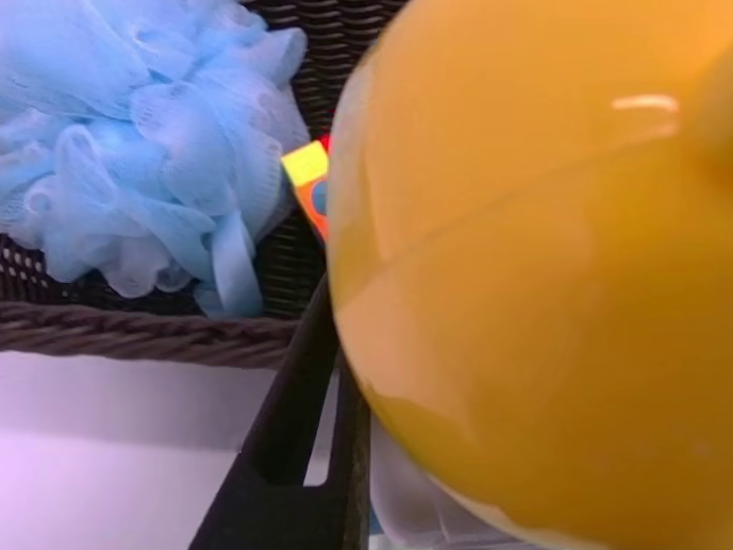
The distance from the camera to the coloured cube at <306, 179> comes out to 287 mm.
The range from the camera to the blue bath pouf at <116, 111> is 261 mm.
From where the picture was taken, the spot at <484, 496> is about 81 mm away.
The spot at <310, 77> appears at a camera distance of 363 mm.
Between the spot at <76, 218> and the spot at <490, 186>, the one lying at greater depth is the spot at <76, 218>.
